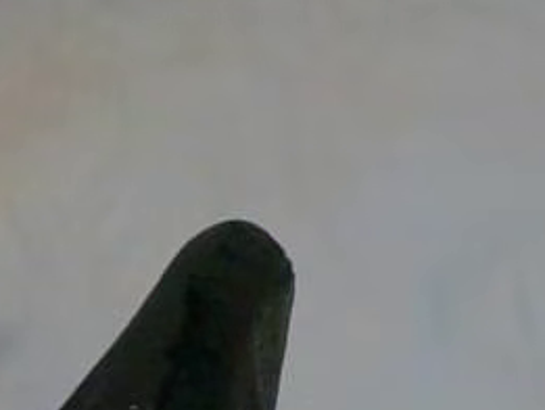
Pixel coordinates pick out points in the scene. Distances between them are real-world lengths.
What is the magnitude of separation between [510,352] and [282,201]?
0.161 meters

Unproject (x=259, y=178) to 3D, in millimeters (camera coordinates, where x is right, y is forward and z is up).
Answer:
(-6, 470, 14)

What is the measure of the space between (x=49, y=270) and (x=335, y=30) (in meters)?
0.258

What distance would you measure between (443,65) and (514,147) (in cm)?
10.3

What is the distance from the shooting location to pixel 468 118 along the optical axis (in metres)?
0.459

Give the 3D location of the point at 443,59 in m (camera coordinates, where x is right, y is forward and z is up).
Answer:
(0.107, 0.517, 0.091)

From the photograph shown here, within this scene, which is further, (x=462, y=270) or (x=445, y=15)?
(x=445, y=15)

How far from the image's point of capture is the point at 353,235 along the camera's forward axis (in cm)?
40.9

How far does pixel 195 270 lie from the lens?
91 millimetres

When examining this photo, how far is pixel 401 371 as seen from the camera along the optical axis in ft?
1.105

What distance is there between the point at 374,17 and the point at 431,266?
0.864 ft

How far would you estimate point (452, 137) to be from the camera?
1.474ft

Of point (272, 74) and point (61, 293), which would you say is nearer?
point (61, 293)

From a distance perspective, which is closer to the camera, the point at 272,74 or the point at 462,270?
the point at 462,270

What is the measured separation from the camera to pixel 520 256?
0.364 metres

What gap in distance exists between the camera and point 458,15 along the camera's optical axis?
21.94 inches

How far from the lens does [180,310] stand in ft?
0.268

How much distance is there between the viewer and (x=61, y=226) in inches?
18.98

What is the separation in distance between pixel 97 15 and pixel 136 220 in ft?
1.007

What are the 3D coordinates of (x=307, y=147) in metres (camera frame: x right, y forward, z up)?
(0.020, 0.480, 0.033)

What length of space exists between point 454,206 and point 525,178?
39 mm
